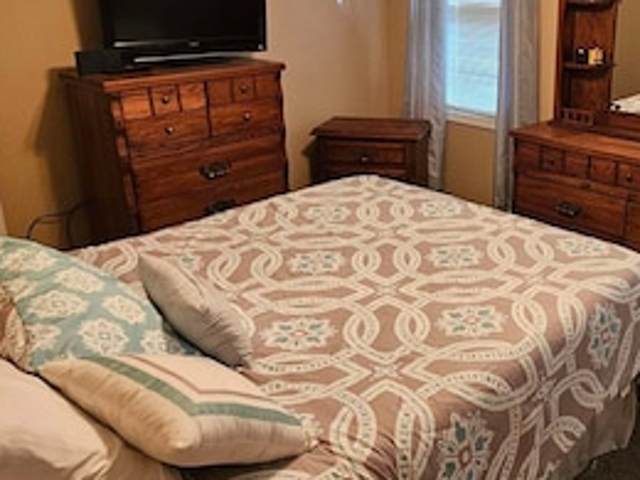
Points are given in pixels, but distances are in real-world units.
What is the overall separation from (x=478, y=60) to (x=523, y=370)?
2.66 m

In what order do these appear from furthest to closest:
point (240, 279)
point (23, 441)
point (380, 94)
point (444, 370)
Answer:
1. point (380, 94)
2. point (240, 279)
3. point (444, 370)
4. point (23, 441)

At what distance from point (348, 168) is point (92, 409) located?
2.85 meters

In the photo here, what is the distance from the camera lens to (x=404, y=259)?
2.06 m

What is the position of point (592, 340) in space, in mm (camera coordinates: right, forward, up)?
(747, 1671, -277)

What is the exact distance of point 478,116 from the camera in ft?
12.6

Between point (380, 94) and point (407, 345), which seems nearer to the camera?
point (407, 345)

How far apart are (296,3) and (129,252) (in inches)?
87.1

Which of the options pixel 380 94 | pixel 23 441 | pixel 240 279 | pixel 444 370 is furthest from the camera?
pixel 380 94

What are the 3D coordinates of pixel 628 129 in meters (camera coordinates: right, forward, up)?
(1.52, 2.88, 0.54)

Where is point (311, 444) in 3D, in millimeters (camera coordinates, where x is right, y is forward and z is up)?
(4, 1349, -393)

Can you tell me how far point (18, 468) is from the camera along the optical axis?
1050 millimetres

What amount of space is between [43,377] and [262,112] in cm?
232

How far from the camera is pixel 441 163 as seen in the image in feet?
13.6

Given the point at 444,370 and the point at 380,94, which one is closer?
the point at 444,370

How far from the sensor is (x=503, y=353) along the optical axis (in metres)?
1.54

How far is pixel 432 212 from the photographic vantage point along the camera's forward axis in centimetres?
240

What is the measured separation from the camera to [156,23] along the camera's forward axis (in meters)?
3.27

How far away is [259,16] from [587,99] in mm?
1773

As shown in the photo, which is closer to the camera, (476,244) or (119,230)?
(476,244)

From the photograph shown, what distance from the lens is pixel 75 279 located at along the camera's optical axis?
1.59 metres

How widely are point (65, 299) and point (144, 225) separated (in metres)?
1.72

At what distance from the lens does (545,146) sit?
9.72 feet
